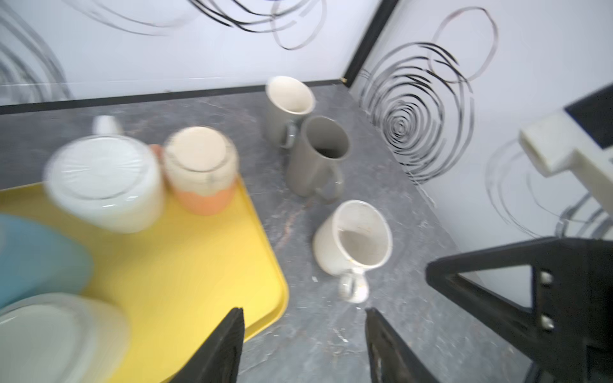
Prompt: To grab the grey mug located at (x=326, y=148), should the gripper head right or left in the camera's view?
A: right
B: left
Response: A

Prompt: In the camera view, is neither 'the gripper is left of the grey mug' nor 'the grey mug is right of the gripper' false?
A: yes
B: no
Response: A

